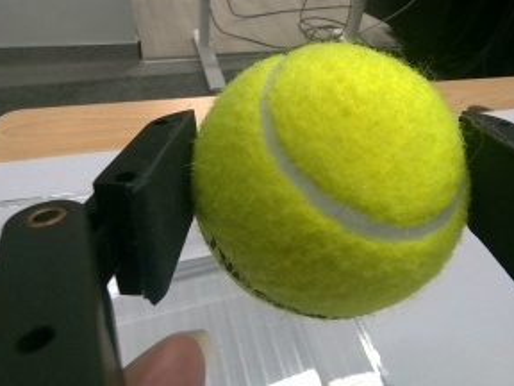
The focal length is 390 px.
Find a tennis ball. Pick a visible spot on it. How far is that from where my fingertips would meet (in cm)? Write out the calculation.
Where the fingertips would meet: at (318, 154), depth ≈ 10.8 cm
Tennis ball: at (331, 184), depth ≈ 6.4 cm
Forward = object depth − fingertip depth = 6.4 − 10.8 = -4.4 cm
Right of the fingertips ≈ 0.0 cm
Down from the fingertips ≈ 0.7 cm
Total distance = √(forward² + right² + down²) = √((-4.4)² + 0.0² + 0.7²) = 4.5 cm
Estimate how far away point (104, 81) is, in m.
1.53
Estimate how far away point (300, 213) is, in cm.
6.4
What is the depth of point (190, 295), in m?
0.24
